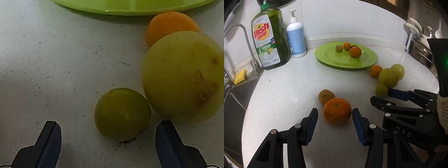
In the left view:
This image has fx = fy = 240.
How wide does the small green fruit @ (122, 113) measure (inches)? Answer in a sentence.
From the image, the width of the small green fruit @ (122, 113) is estimated at 1in.
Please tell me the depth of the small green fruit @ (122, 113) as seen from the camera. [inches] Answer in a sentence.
From the viewpoint of this photo, the small green fruit @ (122, 113) is 5in away.
